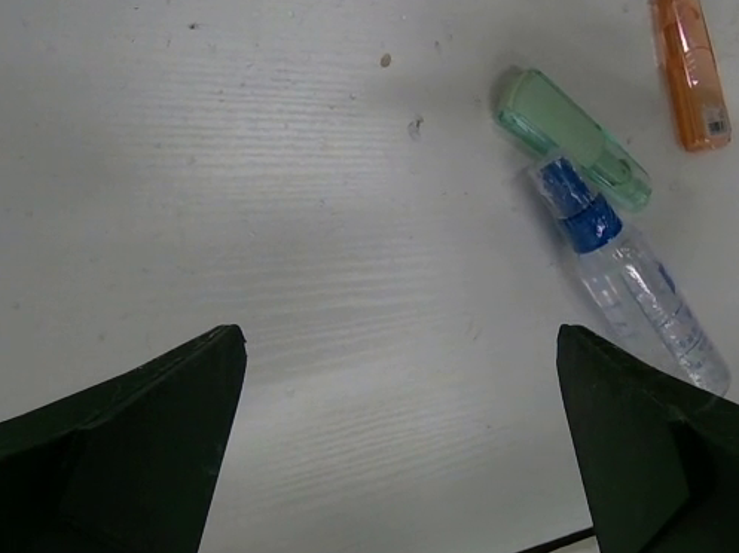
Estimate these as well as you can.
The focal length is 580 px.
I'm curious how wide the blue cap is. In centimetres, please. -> 1.8
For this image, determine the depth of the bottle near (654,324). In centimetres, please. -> 24.3
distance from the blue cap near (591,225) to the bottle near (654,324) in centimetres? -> 5.1
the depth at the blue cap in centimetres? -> 23.6
